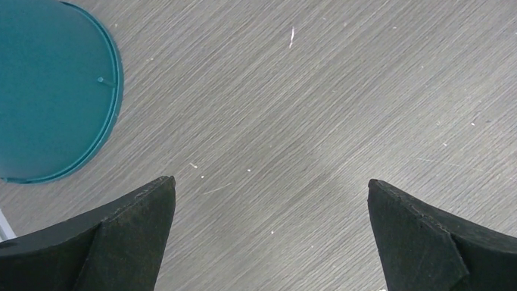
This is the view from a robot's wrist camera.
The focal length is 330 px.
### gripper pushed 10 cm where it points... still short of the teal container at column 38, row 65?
yep

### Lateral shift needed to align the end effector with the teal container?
left 22.0 cm

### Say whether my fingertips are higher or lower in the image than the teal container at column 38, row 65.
lower

